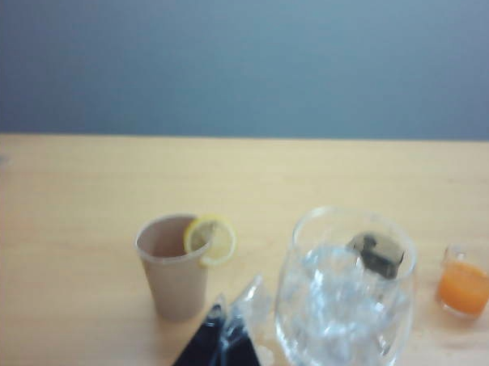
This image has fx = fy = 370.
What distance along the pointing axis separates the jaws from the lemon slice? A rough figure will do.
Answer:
about 222mm
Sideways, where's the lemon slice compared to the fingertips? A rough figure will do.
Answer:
left 37mm
